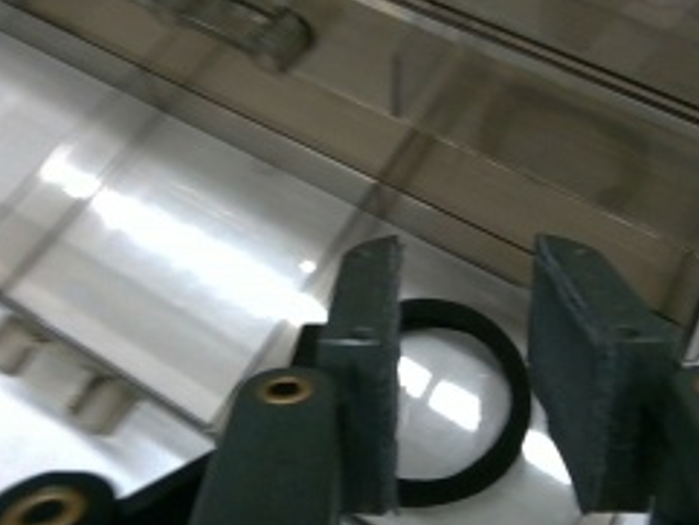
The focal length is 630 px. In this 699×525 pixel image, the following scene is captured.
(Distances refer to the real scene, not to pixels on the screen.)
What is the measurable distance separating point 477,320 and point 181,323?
0.231ft

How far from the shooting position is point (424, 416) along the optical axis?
141 mm

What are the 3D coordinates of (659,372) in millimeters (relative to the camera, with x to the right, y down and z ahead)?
(35, 12, 68)

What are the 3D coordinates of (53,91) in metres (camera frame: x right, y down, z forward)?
(-0.087, -0.051, 0.194)

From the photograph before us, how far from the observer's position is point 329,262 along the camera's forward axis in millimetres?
161

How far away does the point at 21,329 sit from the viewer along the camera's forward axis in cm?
13.9

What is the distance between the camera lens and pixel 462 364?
14.6cm

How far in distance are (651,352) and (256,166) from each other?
0.129 m

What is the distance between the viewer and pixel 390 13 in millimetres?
110

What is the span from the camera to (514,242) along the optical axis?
0.149 meters

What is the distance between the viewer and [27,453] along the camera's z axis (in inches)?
5.70

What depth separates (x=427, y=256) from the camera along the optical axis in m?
0.160

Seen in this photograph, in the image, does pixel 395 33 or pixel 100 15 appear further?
pixel 100 15

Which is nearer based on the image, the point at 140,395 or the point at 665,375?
the point at 665,375

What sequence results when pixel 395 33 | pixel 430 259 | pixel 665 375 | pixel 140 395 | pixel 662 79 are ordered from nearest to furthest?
1. pixel 665 375
2. pixel 662 79
3. pixel 395 33
4. pixel 140 395
5. pixel 430 259

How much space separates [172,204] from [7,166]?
4.9cm

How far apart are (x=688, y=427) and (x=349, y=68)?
9.4 centimetres

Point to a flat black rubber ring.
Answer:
[482, 407]
